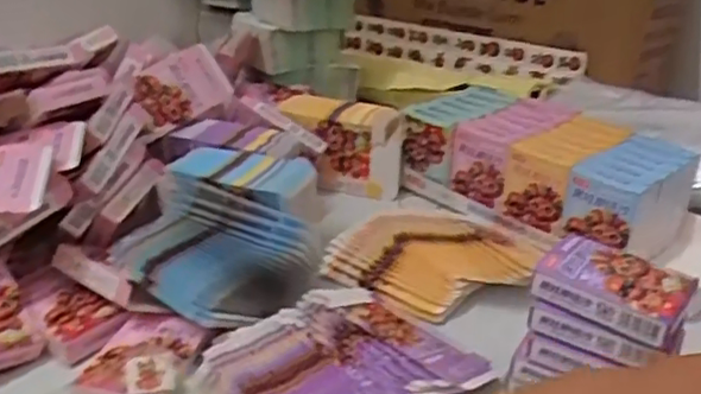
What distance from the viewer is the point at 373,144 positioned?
80.1 centimetres

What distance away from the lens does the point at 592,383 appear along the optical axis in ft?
0.995

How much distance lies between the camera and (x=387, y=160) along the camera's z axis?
2.654 ft

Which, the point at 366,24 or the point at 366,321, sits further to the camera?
the point at 366,24

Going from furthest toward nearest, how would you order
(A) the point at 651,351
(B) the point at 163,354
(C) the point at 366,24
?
(C) the point at 366,24 → (B) the point at 163,354 → (A) the point at 651,351

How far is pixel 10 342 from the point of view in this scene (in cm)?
53.1

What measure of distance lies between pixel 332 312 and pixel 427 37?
81.4 cm

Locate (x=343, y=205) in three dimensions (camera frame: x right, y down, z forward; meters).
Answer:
(-0.007, 0.010, 0.806)

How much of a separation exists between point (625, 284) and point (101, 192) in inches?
17.74

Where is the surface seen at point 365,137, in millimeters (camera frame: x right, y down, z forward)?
(17, -67, 795)

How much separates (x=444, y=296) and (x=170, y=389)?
238 mm

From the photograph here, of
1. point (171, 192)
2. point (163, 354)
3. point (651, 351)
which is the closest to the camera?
point (651, 351)

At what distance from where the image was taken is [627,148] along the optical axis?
2.322ft

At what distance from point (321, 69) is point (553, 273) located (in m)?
0.628

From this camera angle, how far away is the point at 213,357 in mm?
510

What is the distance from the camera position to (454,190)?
2.564 ft

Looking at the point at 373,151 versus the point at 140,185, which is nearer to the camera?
the point at 140,185

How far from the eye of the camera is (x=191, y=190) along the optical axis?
2.055ft

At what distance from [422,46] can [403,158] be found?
1.679 feet

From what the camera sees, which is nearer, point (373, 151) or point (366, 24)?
point (373, 151)

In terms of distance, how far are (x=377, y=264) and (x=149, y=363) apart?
0.218m

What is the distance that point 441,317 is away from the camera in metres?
0.599

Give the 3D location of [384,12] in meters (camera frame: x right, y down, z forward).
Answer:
(0.066, -0.359, 1.371)
